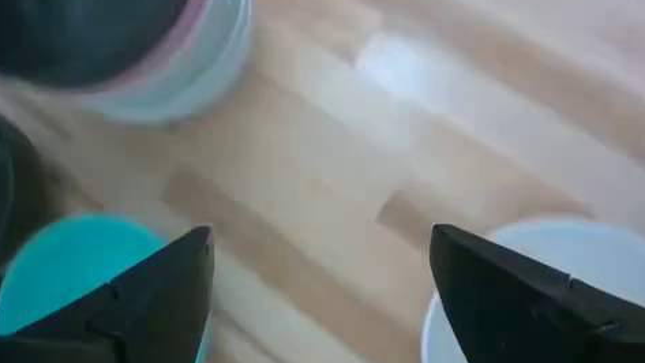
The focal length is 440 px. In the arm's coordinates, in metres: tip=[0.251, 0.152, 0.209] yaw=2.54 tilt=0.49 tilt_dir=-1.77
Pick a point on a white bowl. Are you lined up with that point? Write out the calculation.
White bowl: pixel (608, 266)
Spot straight below the gripper: (354, 214)
Gap right in the picture ≈ 0.150 m
Gap up in the picture ≈ -0.029 m
Picture right, in the arm's axes = (cos(yaw), sin(yaw)) = (cos(2.54), sin(2.54)) = (-0.824, 0.566)
Picture up, in the arm's axes = (-sin(yaw), cos(yaw)) = (-0.566, -0.824)
Move = gap right * picture right + gap up * picture up = 0.150 * (-0.824, 0.566) + (-0.029) * (-0.566, -0.824) = (-0.107, 0.109) m
Target = tip + move = (0.251, 0.152) + (-0.107, 0.109) = (0.144, 0.261) m
Distance to move = sqrt((-0.107)^2 + 0.109^2) = 0.153 m
Lined up (within 0.02 m)? 0.153 >= 0.02, so no
